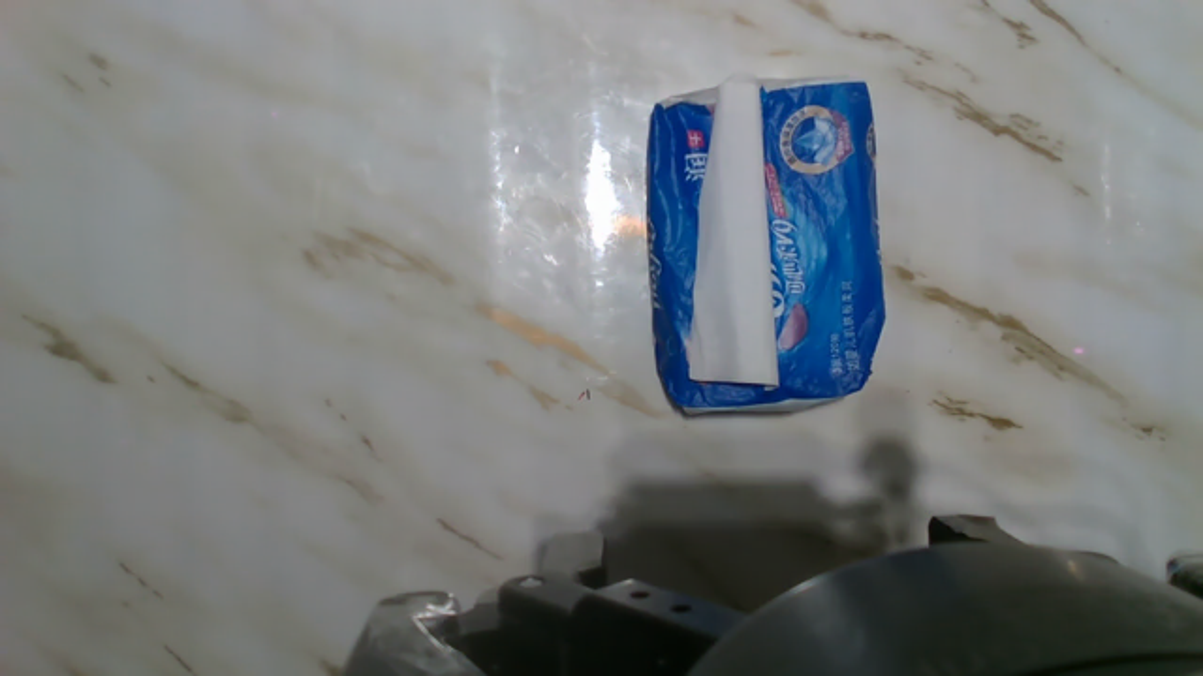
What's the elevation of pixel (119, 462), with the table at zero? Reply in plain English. Relative to the table, the height of pixel (119, 462) is 0.00 m.
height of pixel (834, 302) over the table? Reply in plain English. Pixel (834, 302) is 0.04 m above the table.
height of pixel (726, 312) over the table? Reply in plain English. Measured up from the table, pixel (726, 312) is at 0.05 m.
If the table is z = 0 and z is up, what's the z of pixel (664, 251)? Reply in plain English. Pixel (664, 251) is 0.03 m above the table.
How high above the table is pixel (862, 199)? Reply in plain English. Pixel (862, 199) is 0.04 m above the table.
